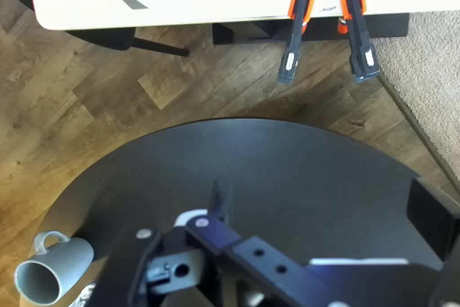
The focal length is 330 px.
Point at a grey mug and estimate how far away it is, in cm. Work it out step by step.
Position in the image: (49, 273)
Endpoints: (33, 255), (76, 282)
Size in pixels = √((76 - 33)² + (282 - 255)²) = 51 px
Real size ≈ 8.6 cm
Distance = focal length × real size / size in pixels = 330 × 8.6 / 51 = 55.6 cm
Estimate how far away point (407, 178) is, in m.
0.53
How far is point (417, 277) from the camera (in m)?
0.09
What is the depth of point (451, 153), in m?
1.25
